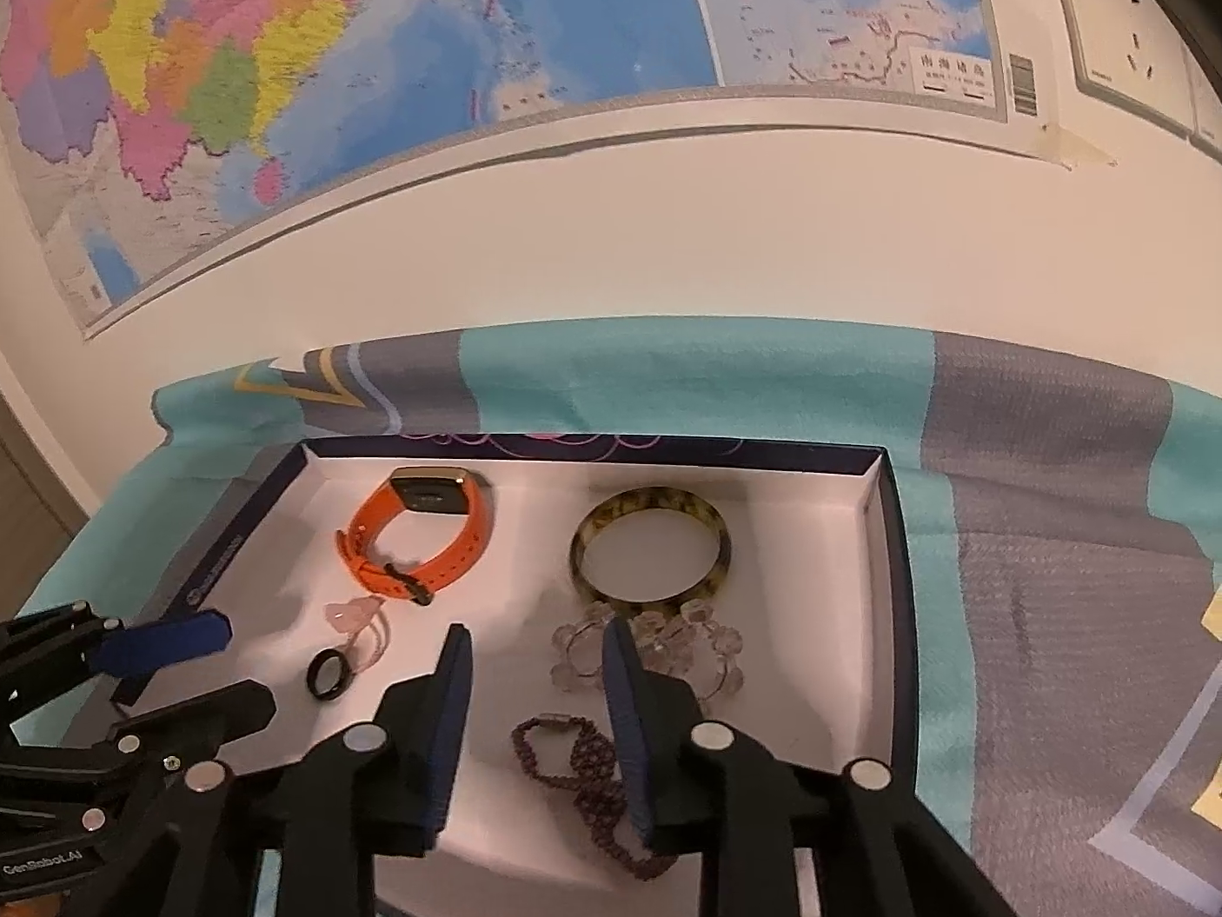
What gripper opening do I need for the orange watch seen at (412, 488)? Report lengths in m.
Looks like 0.066m.
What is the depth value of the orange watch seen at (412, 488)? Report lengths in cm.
Close to 24.3cm.
